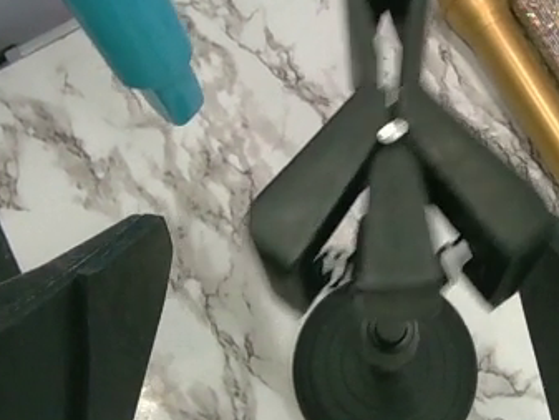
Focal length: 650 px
(1) What is the distance between the camera and the empty clip stand at pixel (384, 380)?
Solution: 38.2 cm
(2) Is the point at (282, 196) less than 20 cm from the camera?
Solution: Yes
(3) Can you tell how far the point at (90, 32) is from the camera?
Solution: 22.2 cm
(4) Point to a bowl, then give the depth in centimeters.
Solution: I can't see the bowl here.
